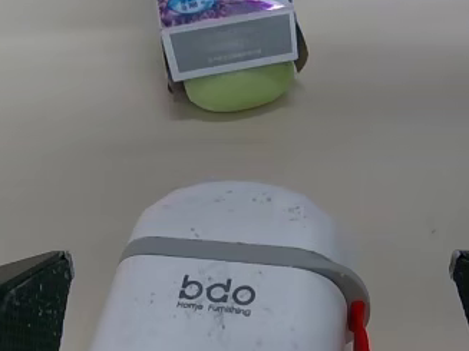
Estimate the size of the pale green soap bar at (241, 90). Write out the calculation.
Physical span ≈ 4.7 cm
Edge pixels: (190, 100), (293, 81)
Span in the image = √((293 - 190)² + (100 - 81)²) = 105 px
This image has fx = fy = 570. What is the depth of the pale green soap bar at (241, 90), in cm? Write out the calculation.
Depth = focal length × physical span / span in the image = 570 × 4.7 / 105 = 25.5 cm
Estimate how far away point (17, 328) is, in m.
0.08
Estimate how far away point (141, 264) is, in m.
0.15
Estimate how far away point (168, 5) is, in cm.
23.6
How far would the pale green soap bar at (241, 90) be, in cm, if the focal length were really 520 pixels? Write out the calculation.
Depth = focal length × physical span / span in the image = 520 × 4.7 / 105 = 23.3 cm
